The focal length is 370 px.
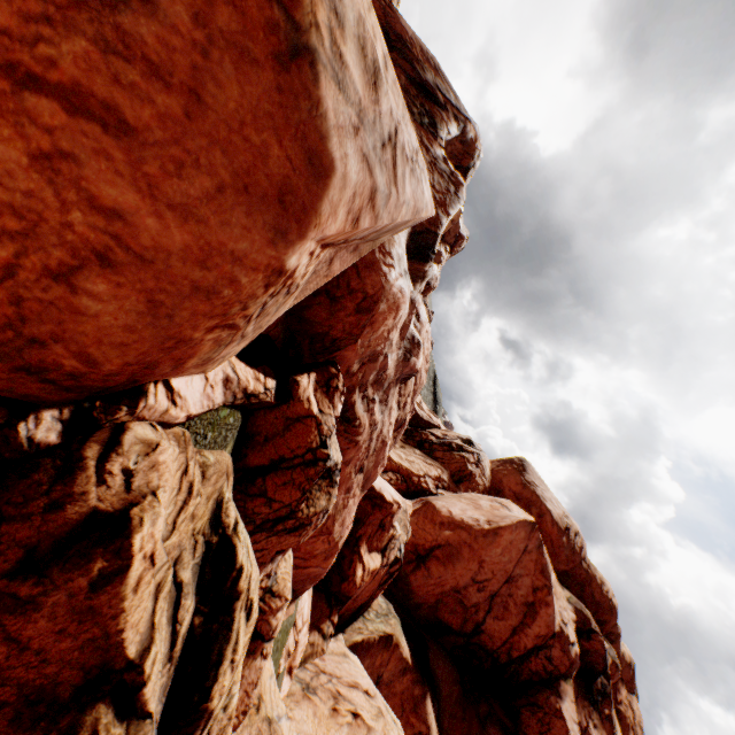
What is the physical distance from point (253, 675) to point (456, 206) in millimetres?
8205

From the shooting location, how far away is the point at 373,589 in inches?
743

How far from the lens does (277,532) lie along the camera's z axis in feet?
15.1

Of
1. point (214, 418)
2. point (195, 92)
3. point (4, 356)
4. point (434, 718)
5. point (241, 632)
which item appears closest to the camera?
point (195, 92)

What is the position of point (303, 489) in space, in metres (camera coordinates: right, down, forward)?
(-0.78, 1.49, 4.49)

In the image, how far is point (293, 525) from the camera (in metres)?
4.61

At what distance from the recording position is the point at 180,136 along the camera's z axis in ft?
4.98

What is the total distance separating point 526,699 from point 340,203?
3977cm

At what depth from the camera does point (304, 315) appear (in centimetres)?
462

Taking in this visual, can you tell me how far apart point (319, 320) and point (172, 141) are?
10.6 ft

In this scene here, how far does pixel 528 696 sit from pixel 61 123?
40808 mm

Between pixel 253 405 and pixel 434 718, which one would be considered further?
pixel 434 718

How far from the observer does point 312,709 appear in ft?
41.9

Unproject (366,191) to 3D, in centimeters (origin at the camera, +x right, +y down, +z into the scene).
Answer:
(0, -111, 232)

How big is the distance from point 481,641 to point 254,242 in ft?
122

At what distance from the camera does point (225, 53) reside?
4.80 ft

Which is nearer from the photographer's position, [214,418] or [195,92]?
[195,92]

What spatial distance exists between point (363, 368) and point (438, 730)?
25.2 meters

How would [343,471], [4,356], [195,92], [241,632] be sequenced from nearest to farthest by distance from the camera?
[195,92], [4,356], [241,632], [343,471]

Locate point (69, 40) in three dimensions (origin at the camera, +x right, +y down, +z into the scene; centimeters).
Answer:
(-100, -109, 123)

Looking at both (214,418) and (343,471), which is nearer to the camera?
(214,418)

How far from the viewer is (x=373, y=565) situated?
17.1m

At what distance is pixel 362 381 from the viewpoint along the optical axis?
588 cm
